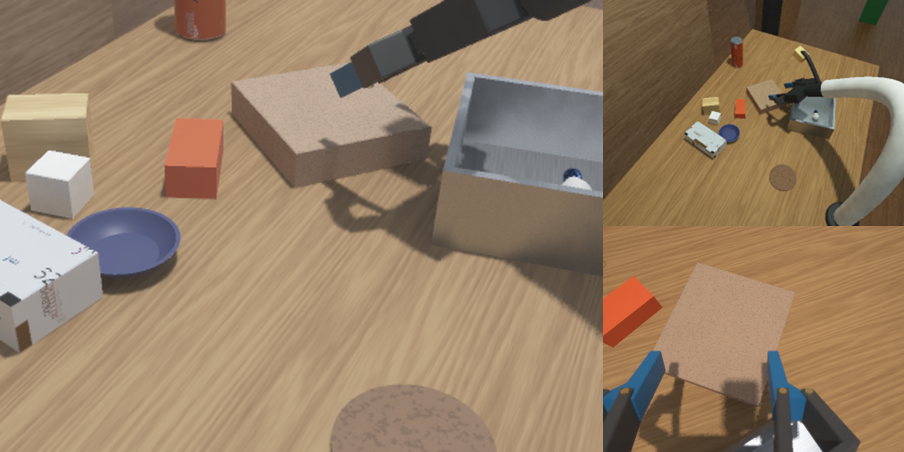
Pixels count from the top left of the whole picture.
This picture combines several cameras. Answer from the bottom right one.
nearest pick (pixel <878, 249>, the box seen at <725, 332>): box seen at <725, 332>
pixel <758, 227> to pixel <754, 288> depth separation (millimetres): 70
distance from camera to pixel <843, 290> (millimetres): 290
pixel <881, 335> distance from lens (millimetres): 271
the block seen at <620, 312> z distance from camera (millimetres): 240
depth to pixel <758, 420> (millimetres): 233
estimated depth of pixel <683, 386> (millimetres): 243
